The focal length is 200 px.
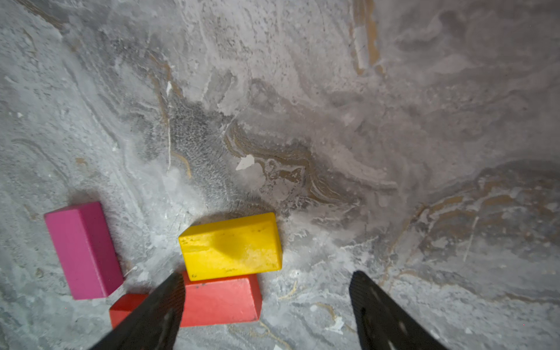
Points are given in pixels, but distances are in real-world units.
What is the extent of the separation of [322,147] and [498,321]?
14.4 centimetres

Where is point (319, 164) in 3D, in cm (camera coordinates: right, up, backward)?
(2.9, 0.4, -11.3)

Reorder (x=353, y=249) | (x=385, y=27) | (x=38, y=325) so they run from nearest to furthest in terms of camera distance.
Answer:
(x=385, y=27) < (x=353, y=249) < (x=38, y=325)

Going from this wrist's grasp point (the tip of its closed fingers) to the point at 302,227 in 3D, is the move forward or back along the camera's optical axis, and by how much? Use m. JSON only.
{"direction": "forward", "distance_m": 0.026}

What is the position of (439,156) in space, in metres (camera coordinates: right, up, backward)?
(0.092, 0.008, -0.105)

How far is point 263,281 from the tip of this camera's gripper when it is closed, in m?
0.039

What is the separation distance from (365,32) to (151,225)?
0.547 feet

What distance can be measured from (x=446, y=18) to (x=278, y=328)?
0.192 meters

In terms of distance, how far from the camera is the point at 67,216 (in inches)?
4.84

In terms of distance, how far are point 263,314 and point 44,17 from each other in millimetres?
223

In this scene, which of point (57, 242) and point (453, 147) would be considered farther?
point (57, 242)

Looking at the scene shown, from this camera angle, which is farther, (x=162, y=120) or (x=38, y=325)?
(x=38, y=325)

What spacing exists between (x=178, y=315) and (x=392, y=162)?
12.9 cm

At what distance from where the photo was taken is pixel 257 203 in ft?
0.399

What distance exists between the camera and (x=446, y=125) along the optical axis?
0.102 metres

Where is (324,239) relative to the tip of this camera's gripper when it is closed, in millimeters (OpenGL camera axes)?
(33, 12, -25)

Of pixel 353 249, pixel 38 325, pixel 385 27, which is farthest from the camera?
pixel 38 325

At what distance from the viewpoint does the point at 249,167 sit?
0.118 m

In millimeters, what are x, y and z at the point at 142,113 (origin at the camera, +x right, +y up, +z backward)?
(-78, 34, -121)

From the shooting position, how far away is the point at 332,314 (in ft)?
0.423

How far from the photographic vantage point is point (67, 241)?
0.414 feet

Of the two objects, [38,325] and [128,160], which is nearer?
[128,160]

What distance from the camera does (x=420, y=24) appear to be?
9.6 cm

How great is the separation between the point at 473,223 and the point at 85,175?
241mm

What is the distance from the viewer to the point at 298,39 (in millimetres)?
103

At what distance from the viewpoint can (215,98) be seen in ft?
0.373

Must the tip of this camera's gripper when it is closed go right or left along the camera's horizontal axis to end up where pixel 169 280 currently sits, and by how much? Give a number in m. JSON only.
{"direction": "left", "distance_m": 0.045}
